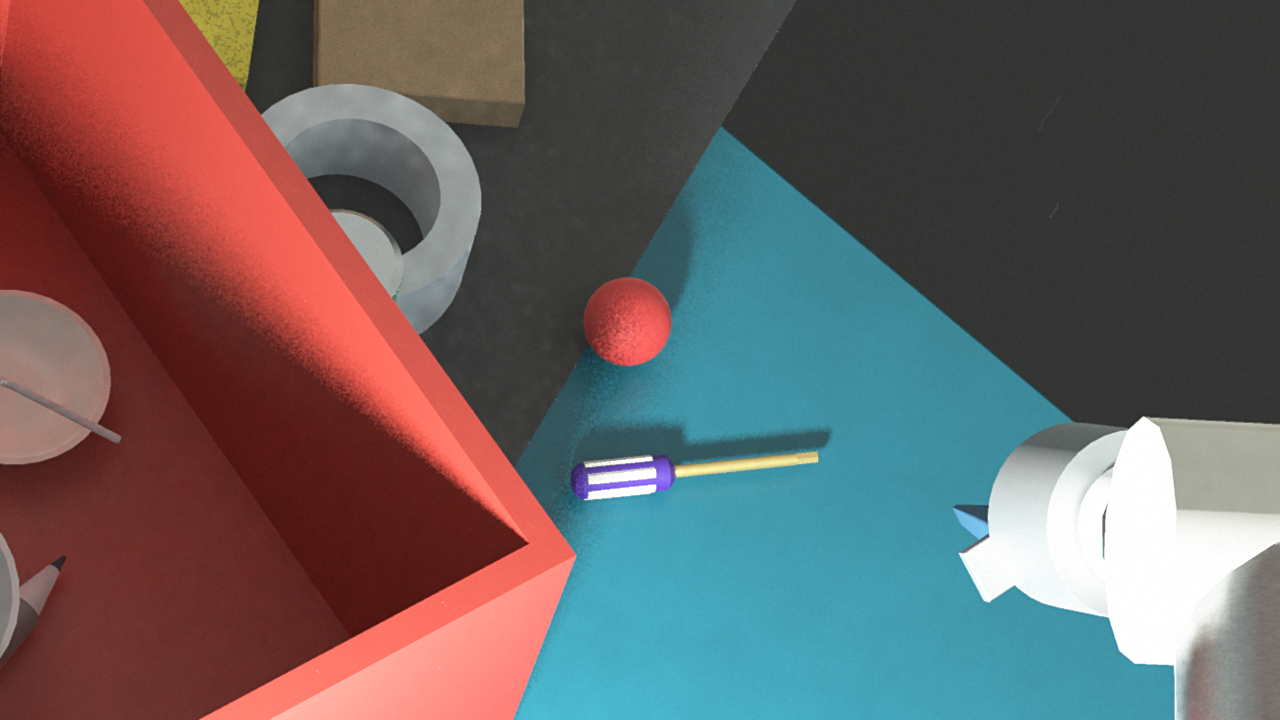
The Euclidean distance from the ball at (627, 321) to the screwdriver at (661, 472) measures 0.07 m.
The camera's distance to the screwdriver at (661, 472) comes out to 2.13 m.
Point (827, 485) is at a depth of 2.17 m.
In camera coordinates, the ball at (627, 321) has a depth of 2.14 m.
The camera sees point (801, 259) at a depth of 2.22 m.
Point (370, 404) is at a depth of 1.94 m.
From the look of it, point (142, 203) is 2.06 m from the camera.
